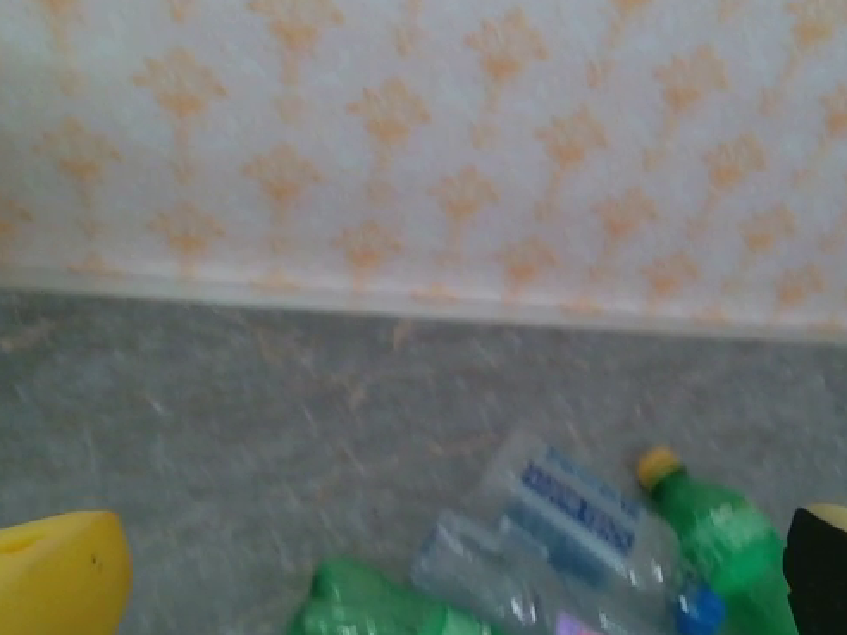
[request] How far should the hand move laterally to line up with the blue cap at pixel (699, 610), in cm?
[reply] 14.7 to the right
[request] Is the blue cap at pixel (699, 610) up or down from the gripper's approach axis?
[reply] down
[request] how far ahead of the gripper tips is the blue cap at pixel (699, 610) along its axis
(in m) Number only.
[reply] 0.207
